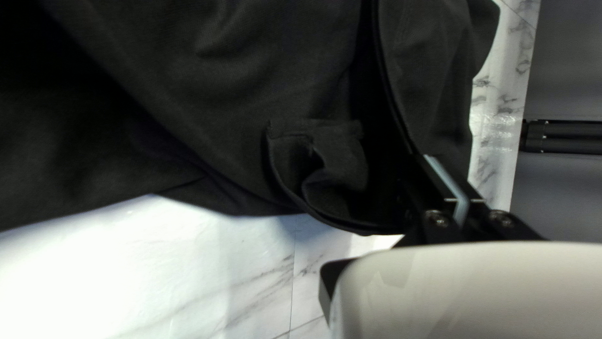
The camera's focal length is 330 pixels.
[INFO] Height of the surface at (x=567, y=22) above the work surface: 32 mm
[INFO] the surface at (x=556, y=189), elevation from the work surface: 51 mm
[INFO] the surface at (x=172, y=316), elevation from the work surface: 0 mm
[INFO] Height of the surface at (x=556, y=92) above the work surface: 31 mm
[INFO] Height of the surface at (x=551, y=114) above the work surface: 29 mm
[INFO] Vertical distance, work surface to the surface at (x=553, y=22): 15 mm
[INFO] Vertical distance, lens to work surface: 155 mm
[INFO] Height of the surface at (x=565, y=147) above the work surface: 54 mm
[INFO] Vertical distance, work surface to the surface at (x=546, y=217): 44 mm
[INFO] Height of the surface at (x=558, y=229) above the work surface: 60 mm
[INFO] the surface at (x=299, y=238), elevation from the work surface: 0 mm
